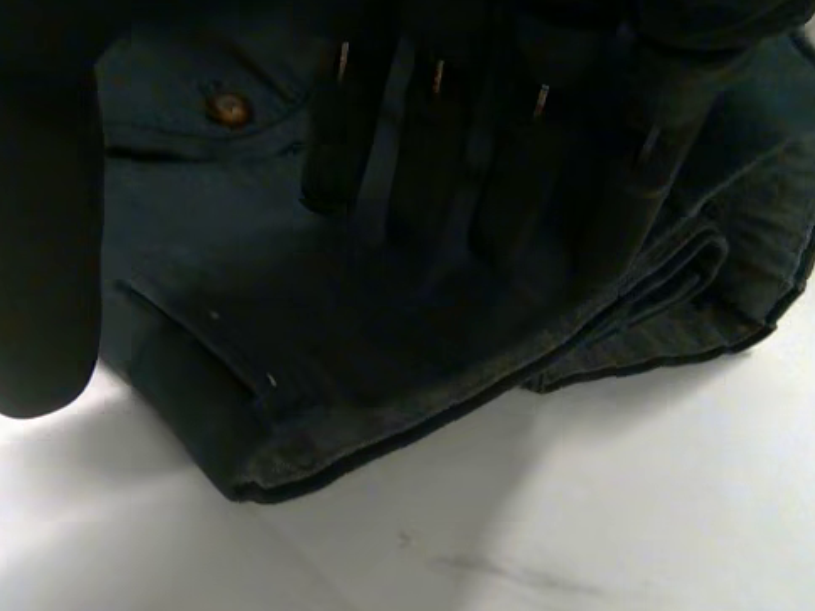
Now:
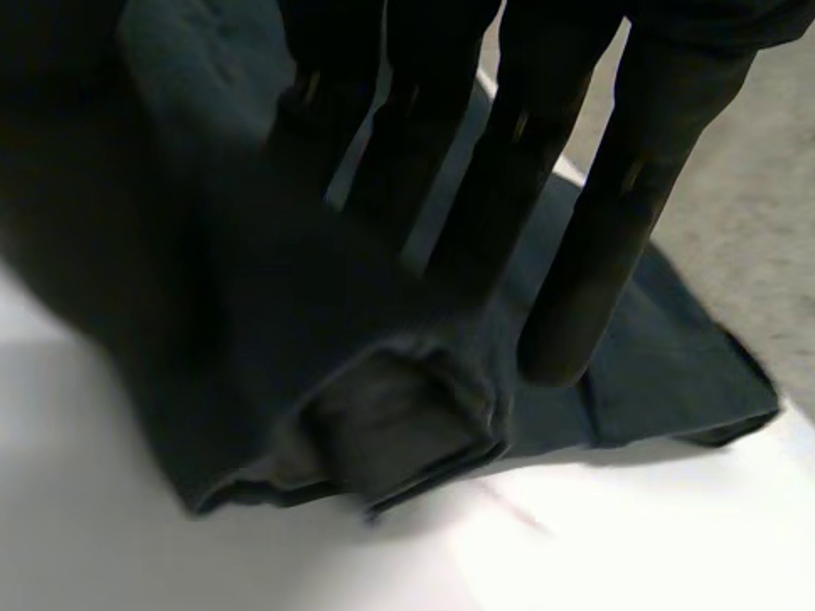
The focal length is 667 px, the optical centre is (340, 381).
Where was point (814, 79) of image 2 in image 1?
out of view
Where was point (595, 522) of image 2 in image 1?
[644, 539]
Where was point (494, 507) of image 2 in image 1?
[504, 593]
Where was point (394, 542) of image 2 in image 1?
out of view
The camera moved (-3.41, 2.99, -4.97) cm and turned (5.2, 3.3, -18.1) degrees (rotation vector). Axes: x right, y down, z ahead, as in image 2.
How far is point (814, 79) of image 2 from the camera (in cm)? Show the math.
In image 1: out of view, so can't triangulate
Depth by eye: about 53.5 cm
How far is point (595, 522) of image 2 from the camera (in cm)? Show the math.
In image 1: (644, 539)
Lens distortion: small
Without the rotation = (644, 539) rotated by (-5.2, -3.3, 18.1) degrees = (535, 682)
Disparity in y = 682 - 522 = 160 px
Pixels from centre = 682 - 381 = 301 px
Depth = (focal length * move down - pixels from centre * move ahead) / disparity = (667 * 2.99 - 301 * (-4.97)) / 160 = (1994.33 - (-1495.97)) / 160 = 3490.3 / 160 = 21.8 cm
